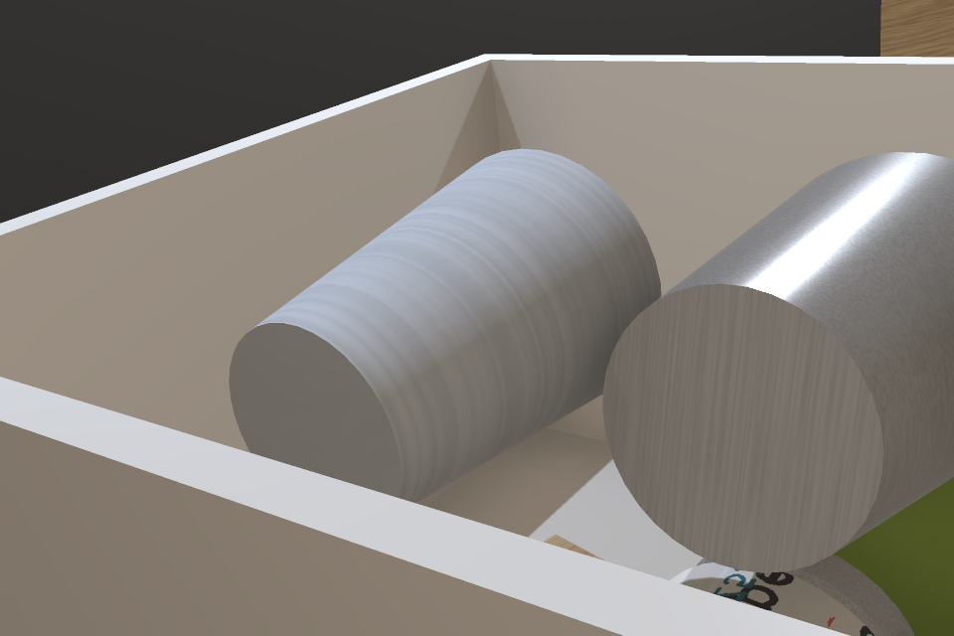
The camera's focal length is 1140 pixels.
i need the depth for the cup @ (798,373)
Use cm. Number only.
21.6
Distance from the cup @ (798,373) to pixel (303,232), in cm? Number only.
21.4
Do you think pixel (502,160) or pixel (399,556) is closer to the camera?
pixel (399,556)
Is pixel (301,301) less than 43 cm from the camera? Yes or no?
yes
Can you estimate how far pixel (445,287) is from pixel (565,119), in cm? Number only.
24.0
